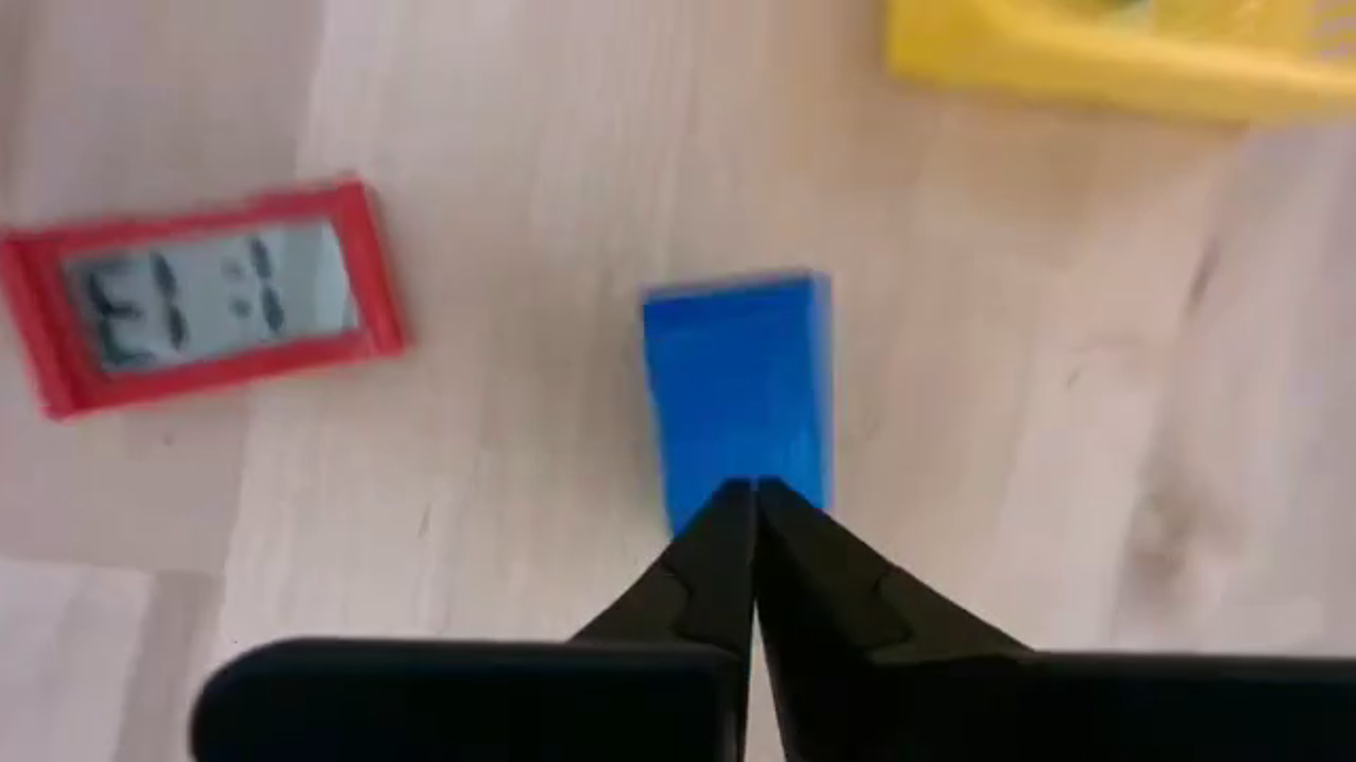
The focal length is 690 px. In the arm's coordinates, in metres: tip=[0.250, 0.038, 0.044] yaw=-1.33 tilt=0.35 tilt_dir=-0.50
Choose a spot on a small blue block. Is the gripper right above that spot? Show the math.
Small blue block: pixel (732, 382)
Spot straight below the gripper: (690, 461)
Gap right in the picture ≈ 0.008 m
Gap up in the picture ≈ 0.017 m
Picture right, in the arm's axes = (cos(yaw), sin(yaw)) = (cos(-1.33), sin(-1.33)) = (0.238, -0.971)
Picture up, in the arm's axes = (-sin(yaw), cos(yaw)) = (0.971, 0.238)
Move = gap right × picture right + gap up × picture up = 0.008 × (0.238, -0.971) + 0.017 × (0.971, 0.238) = (0.018, -0.004) m
Goal = tip + move = (0.250, 0.038) + (0.018, -0.004) = (0.268, 0.034) m
Distance to move = √(0.018² + (-0.004)²) = 0.018 m
Lined up (within 0.02 m)? 0.018 < 0.02, so yes
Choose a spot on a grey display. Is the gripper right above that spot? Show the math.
Grey display: pixel (200, 297)
Spot straight below the gripper: (690, 461)
Gap right in the picture ≈ -0.094 m
Gap up in the picture ≈ 0.034 m
Picture right, in the arm's axes = (cos(yaw), sin(yaw)) = (cos(-1.33), sin(-1.33)) = (0.238, -0.971)
Picture up, in the arm's axes = (-sin(yaw), cos(yaw)) = (0.971, 0.238)
Move = gap right × picture right + gap up × picture up = -0.094 × (0.238, -0.971) + 0.034 × (0.971, 0.238) = (0.011, 0.099) m
Goal = tip + move = (0.250, 0.038) + (0.011, 0.099) = (0.261, 0.137) m
Distance to move = √(0.011² + 0.099²) = 0.100 m
Lined up (within 0.02 m)? 0.100 ≥ 0.02, so no
